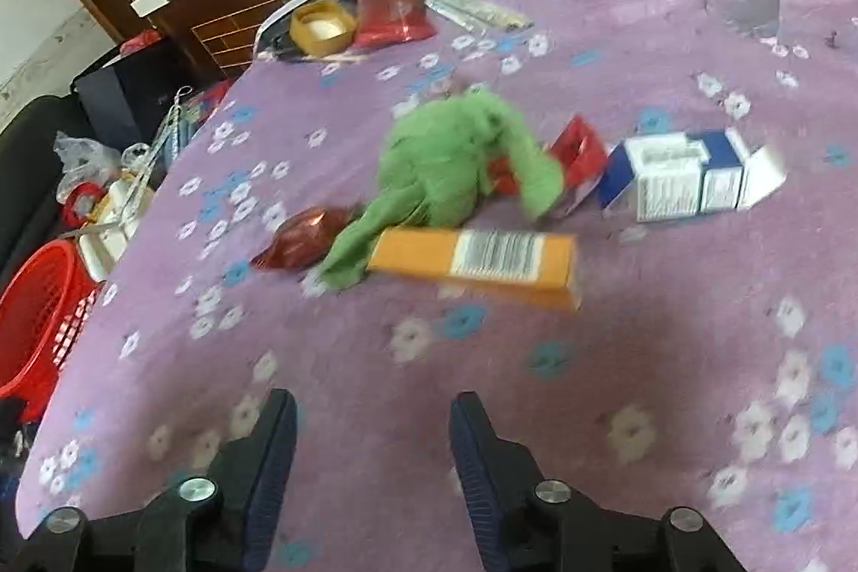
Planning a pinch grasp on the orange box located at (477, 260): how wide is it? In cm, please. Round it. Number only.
3
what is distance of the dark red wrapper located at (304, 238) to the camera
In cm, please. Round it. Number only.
30
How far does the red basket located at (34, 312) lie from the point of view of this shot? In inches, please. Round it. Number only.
20
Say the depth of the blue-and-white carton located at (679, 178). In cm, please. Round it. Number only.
20
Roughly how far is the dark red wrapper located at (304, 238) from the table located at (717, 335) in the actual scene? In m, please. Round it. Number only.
0.25
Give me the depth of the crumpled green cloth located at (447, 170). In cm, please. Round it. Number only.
25
